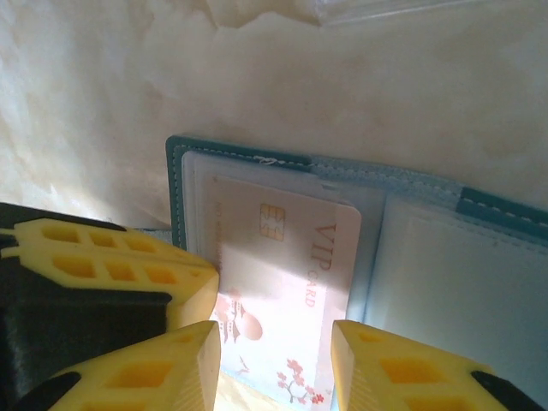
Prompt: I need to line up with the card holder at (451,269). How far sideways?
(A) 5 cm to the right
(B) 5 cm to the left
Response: A

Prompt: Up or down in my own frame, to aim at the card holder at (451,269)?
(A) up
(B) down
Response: A

